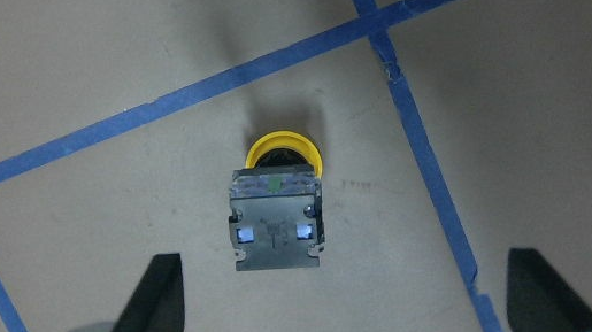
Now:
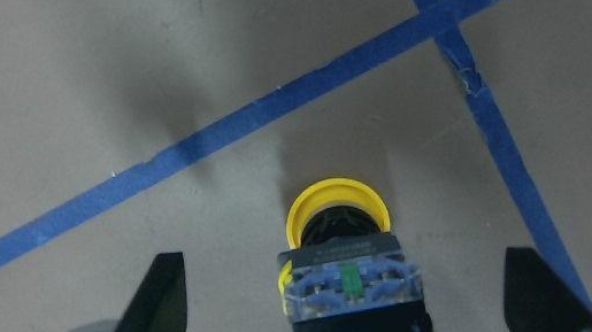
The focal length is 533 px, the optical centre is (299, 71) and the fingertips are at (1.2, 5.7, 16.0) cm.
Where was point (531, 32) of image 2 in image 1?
[440, 41]
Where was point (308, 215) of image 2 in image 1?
[261, 153]
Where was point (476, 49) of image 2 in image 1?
[398, 49]
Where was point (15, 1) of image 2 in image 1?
out of view
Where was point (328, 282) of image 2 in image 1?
[259, 184]
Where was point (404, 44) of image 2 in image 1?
[345, 38]
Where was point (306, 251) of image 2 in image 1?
[251, 169]
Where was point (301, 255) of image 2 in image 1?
[247, 170]
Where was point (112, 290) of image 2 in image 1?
[114, 194]
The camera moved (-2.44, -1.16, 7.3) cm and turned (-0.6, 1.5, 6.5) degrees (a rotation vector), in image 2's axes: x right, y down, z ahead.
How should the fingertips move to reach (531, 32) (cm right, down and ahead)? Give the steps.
Same point in image 1: (440, 41)
Lens distortion: small
With the camera's turn undone = (440, 41) rotated by (0.6, -1.5, -6.5) degrees = (421, 21)
Disparity in x = 421 - 531 = -110 px
Pixels from centre = 421 - 299 = 122 px
Depth = (focal length × move right - pixels from centre × move ahead) / disparity = (533 × (-2.44) - 122 × 7.3) / (-110) = (-1300.52 - 890.6) / (-110) = -2191.12 / (-110) = 19.9 cm
Right of the camera = (x - centre x) × depth / focal length = (531 - 299) × 19.9 / 533 = 8.7 cm
Down from the camera = (y - centre y) × depth / focal length = (32 - 71) × 19.9 / 533 = -1.5 cm
From the fingertips = (right, down, depth) - fingertips = (8.7, -1.5, 19.9) - (1.2, 5.7, 16.0) = (7.5, -7.2, 3.9) cm
Between the fingers? no
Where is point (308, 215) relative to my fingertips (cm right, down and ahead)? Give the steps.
Same point in image 1: (261, 153)
Lens distortion: small
With the camera's turn undone = (261, 153) rotated by (0.6, -1.5, -6.5) degrees = (256, 152)
Disparity in y = 152 - 215 = -63 px
Pixels from centre = 152 - 71 = 81 px
Depth = (focal length × move down - pixels from centre × move ahead) / disparity = (533 × (-1.16) - 81 × 7.3) / (-63) = (-618.28 - 591.3) / (-63) = -1209.58 / (-63) = 19.2 cm
Right of the camera = (x - centre x) × depth / focal length = (308 - 299) × 19.2 / 533 = 0.3 cm
Down from the camera = (y - centre y) × depth / focal length = (215 - 71) × 19.2 / 533 = 5.2 cm
From the fingertips = (right, down, depth) - fingertips = (0.3, 5.2, 19.2) - (1.2, 5.7, 16.0) = (-0.9, -0.5, 3.2) cm
Between the fingers? no
